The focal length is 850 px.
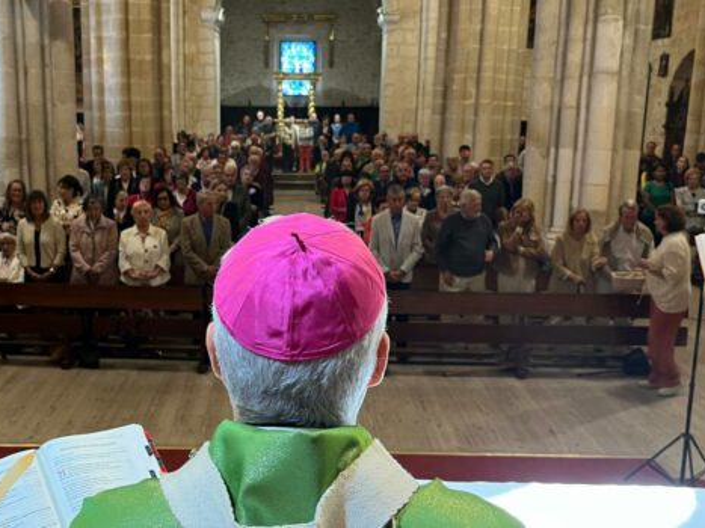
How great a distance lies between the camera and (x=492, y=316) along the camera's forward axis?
8532 millimetres

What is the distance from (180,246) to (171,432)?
260cm

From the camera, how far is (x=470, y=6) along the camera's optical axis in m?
16.6

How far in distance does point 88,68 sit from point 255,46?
1759cm

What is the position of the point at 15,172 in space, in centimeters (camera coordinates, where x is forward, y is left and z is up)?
(983, 400, 109)

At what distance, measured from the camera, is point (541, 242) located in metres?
8.95

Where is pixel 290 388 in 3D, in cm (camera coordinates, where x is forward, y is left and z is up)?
(132, 10, -19)

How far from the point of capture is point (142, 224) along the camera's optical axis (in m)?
8.28

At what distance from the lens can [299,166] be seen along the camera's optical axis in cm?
2466

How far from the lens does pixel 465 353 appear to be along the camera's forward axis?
28.1ft

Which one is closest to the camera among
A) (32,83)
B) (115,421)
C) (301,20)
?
(115,421)

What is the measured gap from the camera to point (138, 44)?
1443 cm

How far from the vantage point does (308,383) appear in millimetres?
1320

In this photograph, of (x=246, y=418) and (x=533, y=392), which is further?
(x=533, y=392)

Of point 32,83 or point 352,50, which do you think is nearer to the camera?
point 32,83

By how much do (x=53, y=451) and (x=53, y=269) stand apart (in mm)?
6337

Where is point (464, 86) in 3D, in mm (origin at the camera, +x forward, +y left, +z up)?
(16753, -2164, 3458)

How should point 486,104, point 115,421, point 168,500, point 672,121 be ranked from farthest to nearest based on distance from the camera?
point 672,121 → point 486,104 → point 115,421 → point 168,500

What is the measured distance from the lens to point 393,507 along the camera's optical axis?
1.27 metres

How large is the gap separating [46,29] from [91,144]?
18.2 feet

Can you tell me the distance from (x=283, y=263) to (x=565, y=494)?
240cm

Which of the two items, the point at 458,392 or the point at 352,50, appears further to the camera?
the point at 352,50

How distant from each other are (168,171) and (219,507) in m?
11.8
